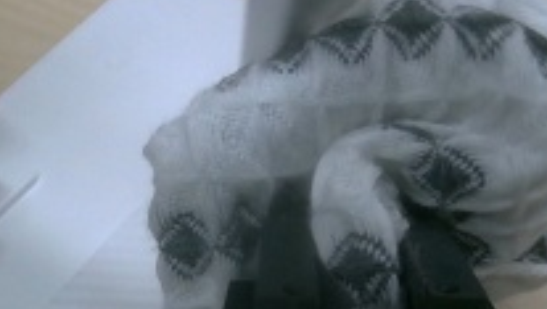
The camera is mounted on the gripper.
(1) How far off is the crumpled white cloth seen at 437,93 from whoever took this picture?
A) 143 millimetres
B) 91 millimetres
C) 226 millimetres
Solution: B)
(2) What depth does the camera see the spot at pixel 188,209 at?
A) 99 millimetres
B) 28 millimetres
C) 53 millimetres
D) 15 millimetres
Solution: A)
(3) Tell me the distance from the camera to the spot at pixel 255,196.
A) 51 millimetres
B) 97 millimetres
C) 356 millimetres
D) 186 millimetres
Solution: B)
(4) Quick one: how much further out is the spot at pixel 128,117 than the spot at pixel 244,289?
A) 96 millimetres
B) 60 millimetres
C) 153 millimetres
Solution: A)
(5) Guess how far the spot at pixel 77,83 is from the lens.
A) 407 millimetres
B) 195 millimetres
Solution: B)
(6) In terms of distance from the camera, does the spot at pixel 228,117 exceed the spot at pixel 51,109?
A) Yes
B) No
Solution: B)
